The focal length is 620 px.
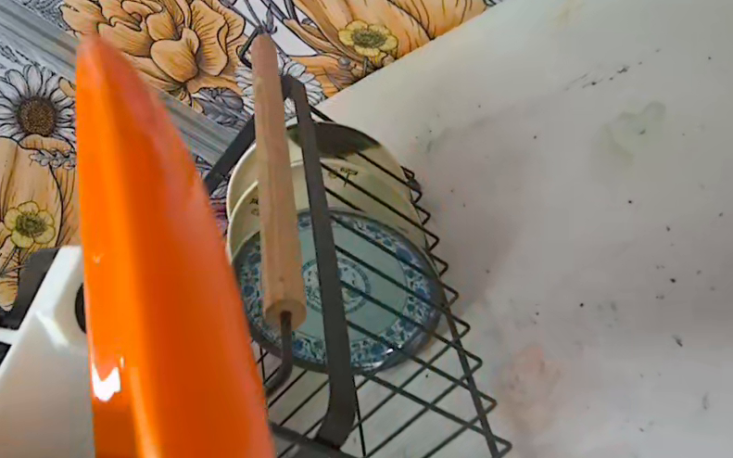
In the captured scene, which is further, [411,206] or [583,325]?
[411,206]

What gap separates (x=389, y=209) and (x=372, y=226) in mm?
41

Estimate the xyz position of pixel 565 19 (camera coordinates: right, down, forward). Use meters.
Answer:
(0.150, -0.153, 0.507)

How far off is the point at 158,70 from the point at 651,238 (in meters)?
0.679

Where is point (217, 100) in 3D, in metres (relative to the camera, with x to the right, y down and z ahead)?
(-0.222, -0.175, 0.880)

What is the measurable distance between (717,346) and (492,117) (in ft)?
0.806

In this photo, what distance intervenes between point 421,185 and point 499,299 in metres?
0.148

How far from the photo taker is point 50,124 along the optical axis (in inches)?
31.54

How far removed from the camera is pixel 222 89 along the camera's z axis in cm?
84.9

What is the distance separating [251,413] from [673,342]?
1.038 feet

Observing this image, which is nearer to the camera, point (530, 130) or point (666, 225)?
point (666, 225)

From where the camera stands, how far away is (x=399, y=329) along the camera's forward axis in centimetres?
47.4

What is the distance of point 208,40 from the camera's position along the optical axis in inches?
29.53

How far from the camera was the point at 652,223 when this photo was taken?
38.3cm

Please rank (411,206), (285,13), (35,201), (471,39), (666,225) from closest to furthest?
(666,225) < (411,206) < (471,39) < (285,13) < (35,201)

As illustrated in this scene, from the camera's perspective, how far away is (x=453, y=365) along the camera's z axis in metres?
0.451

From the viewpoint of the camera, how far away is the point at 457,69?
1.957ft

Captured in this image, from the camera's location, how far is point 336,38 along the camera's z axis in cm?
69.6

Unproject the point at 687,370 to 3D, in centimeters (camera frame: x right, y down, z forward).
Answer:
(15.0, 6.2, 33.8)

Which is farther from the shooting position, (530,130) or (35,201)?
(35,201)

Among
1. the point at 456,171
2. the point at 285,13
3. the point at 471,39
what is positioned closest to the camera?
the point at 456,171

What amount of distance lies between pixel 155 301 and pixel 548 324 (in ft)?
1.171

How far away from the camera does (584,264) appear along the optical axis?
406 mm
